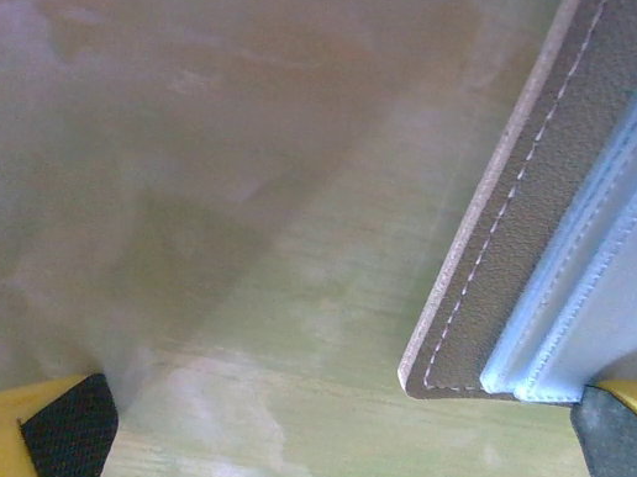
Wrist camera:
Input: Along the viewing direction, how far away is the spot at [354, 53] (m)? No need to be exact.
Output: 0.06 m
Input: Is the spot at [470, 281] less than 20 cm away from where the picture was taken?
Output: yes
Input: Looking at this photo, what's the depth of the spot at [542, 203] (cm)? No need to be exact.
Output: 7 cm
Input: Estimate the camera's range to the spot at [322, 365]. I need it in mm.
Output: 91 mm
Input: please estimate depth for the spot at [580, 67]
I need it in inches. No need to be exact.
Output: 2 in
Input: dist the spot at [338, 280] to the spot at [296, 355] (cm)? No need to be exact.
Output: 2 cm
